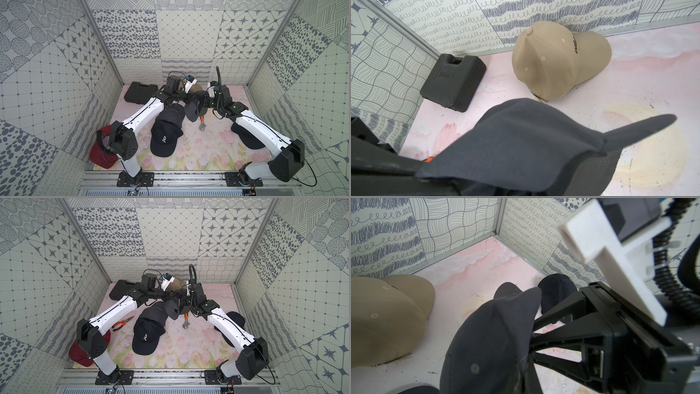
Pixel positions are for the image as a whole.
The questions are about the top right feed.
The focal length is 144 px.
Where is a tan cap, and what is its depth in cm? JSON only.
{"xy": [556, 61], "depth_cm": 31.7}
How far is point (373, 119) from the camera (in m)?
0.538
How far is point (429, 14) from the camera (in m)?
0.517
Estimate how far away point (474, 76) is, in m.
0.501
